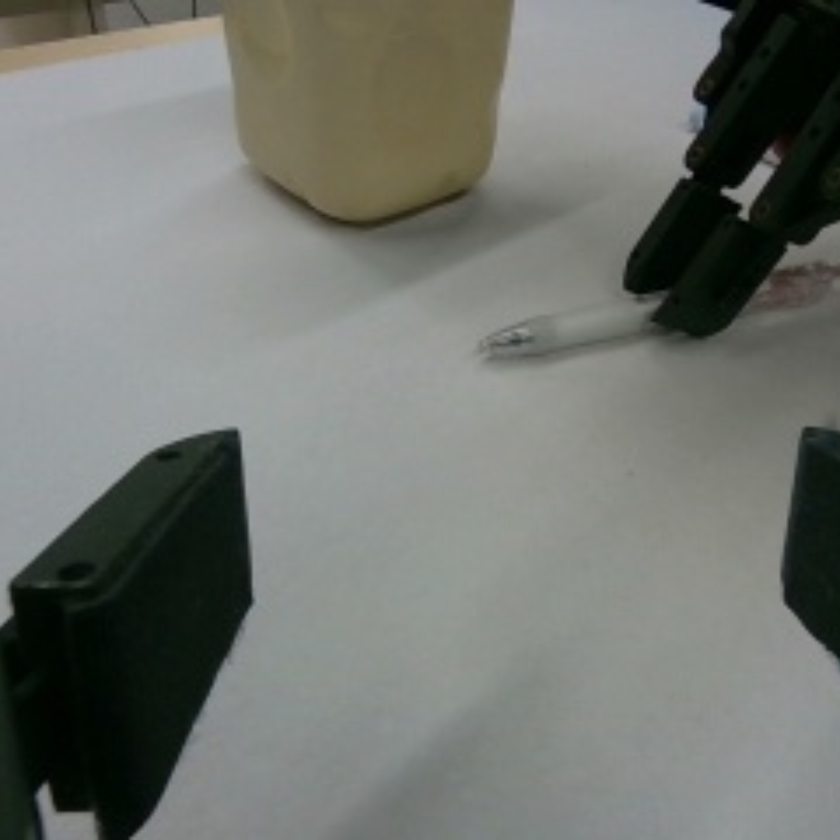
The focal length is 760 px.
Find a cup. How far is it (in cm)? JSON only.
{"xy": [365, 106], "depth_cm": 24.5}
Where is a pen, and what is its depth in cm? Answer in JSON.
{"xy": [575, 327], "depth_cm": 24.0}
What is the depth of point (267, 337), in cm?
23.4
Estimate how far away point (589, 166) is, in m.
0.344
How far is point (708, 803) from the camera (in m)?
0.143
